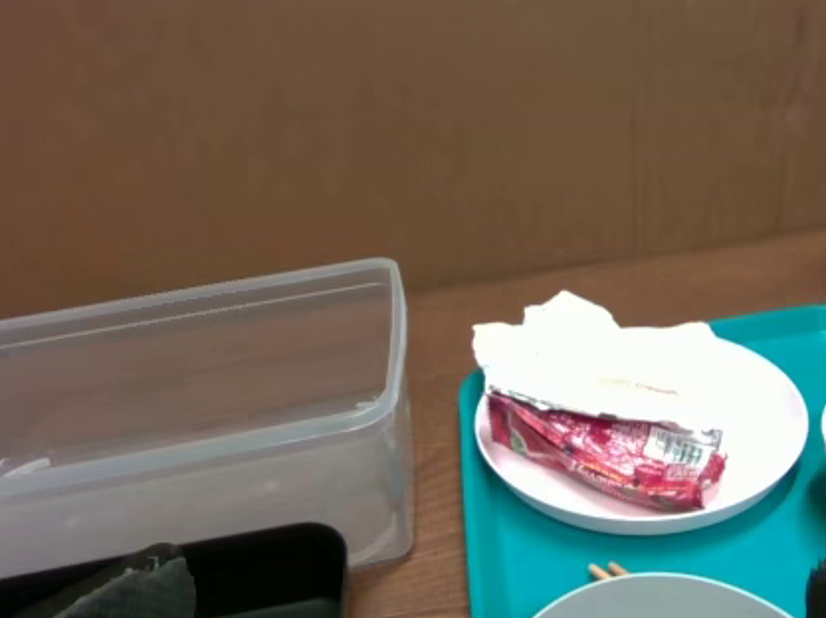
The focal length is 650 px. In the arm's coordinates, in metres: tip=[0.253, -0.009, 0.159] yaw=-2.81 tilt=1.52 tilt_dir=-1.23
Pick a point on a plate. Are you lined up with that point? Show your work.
Plate: pixel (763, 403)
Going straight down, the gripper lands: below the picture
Gap right in the picture ≈ 0.137 m
Gap up in the picture ≈ 0.251 m
Picture right, in the arm's axes = (cos(yaw), sin(yaw)) = (cos(-2.81), sin(-2.81)) = (-0.946, -0.326)
Picture up, in the arm's axes = (-sin(yaw), cos(yaw)) = (0.326, -0.946)
Move = gap right · picture right + gap up · picture up = 0.137 · (-0.946, -0.326) + 0.251 · (0.326, -0.946) = (-0.048, -0.282) m
Target = tip + move = (0.253, -0.009) + (-0.048, -0.282) = (0.205, -0.291) m
Length of the move = √((-0.048)² + (-0.282)²) = 0.286 m
Lined up (within 0.02 m)? 0.286 ≥ 0.02, so no
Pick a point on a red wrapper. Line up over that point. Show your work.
Red wrapper: pixel (634, 460)
Going straight down, the gripper lands: below the picture
Gap right in the picture ≈ 0.052 m
Gap up in the picture ≈ 0.197 m
Picture right, in the arm's axes = (cos(yaw), sin(yaw)) = (cos(-2.81), sin(-2.81)) = (-0.946, -0.326)
Picture up, in the arm's axes = (-sin(yaw), cos(yaw)) = (0.326, -0.946)
Move = gap right · picture right + gap up · picture up = 0.052 · (-0.946, -0.326) + 0.197 · (0.326, -0.946) = (0.015, -0.203) m
Target = tip + move = (0.253, -0.009) + (0.015, -0.203) = (0.268, -0.212) m
Length of the move = √(0.015² + (-0.203)²) = 0.204 m
Already lined up (within 0.02 m)? 0.204 ≥ 0.02, so no
